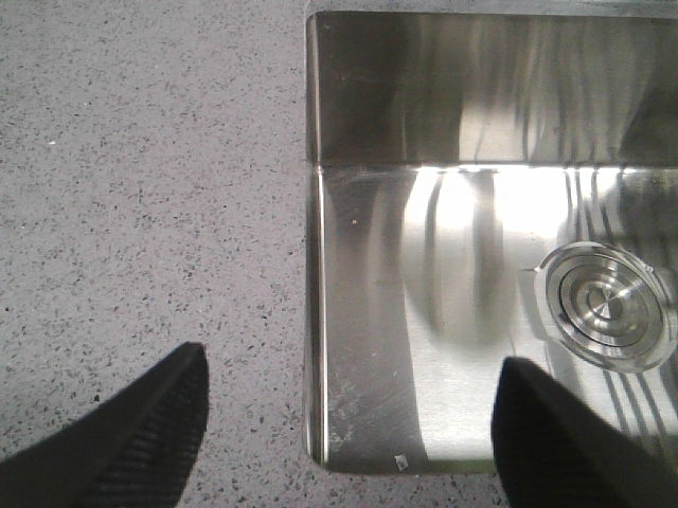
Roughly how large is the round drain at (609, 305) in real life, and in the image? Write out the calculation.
Physical span ≈ 13.2 cm
Edges: (587, 243), (633, 370)
Span in the image = sqrt((633 - 587)^2 + (370 - 243)^2) = 135 px
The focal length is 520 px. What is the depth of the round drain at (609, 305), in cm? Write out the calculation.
Depth = focal length * physical span / span in the image = 520 * 13.2 / 135 = 50.8 cm
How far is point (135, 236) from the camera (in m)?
0.286
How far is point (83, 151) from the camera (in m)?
0.314
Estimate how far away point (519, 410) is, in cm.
10.3
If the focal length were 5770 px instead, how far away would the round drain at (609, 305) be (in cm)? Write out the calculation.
Depth = focal length * physical span / span in the image = 5770 * 13.2 / 135 = 564.2 cm
